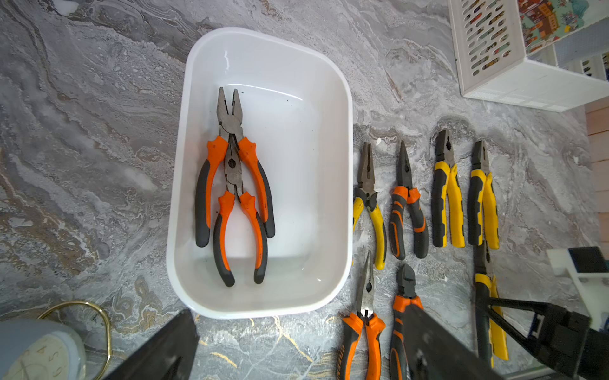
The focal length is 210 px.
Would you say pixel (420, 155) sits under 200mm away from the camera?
No.
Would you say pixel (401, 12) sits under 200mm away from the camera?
No.
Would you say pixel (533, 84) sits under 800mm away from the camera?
Yes.
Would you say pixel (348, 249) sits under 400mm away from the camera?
Yes.
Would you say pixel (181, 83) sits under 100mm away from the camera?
No.
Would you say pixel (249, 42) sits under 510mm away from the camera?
Yes.
